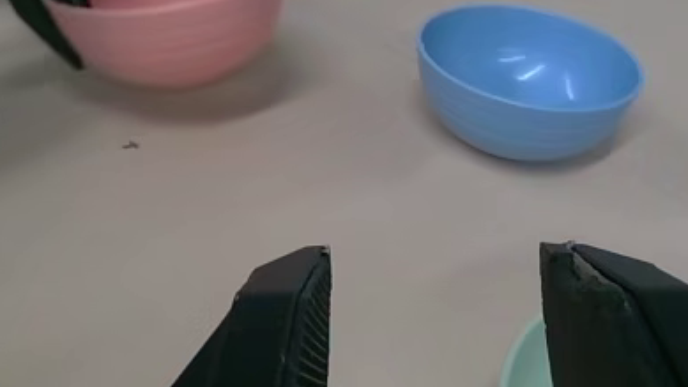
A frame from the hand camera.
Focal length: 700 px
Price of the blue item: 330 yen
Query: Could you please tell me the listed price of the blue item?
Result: 330 yen
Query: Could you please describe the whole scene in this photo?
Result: Two black gripper fingers reach in from the bottom edge over a pale, plain surface. A blue bowl sits at the upper right and a pink bowl is partly visible at the upper left, with something dark at its edge. Part of a mint-green object with a curved rim shows at the bottom right, behind the right finger.
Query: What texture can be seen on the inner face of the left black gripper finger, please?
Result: Parallel ridges
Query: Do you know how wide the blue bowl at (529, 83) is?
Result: Around 126 millimeters
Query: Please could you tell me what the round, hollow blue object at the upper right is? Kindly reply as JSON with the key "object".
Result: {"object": "bowl"}
